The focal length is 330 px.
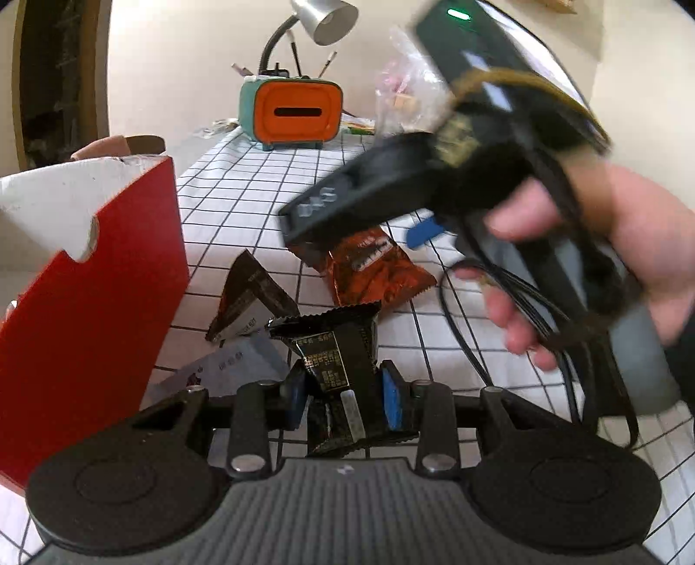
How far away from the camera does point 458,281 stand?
30.2 centimetres

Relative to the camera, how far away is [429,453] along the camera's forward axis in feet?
0.205

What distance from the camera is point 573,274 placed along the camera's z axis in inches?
3.81

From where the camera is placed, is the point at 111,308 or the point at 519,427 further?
the point at 111,308

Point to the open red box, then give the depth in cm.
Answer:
[87, 304], 11.3 cm

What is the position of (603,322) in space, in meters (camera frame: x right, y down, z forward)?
(0.091, 0.011, 0.087)

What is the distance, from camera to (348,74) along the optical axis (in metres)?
0.874

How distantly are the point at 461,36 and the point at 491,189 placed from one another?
0.217ft

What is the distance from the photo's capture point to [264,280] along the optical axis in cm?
20.5

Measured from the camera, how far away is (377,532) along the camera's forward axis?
4.2 cm

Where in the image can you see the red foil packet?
[374,270]

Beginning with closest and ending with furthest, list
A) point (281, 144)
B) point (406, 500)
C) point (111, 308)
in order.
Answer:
1. point (406, 500)
2. point (111, 308)
3. point (281, 144)

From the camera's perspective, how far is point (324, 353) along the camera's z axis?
136mm

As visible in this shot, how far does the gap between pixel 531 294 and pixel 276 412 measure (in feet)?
0.343

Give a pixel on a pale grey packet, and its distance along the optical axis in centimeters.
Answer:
(235, 365), 17.1 centimeters

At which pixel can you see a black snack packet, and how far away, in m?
[335, 348], 0.137 m

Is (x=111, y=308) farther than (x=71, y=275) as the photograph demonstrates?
Yes

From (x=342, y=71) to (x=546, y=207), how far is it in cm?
103.4

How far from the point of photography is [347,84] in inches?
35.41

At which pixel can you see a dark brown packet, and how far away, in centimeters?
(248, 296), 20.2 centimeters

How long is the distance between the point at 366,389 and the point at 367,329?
0.092 ft

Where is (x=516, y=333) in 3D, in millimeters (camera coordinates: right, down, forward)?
(77, 19, 131)
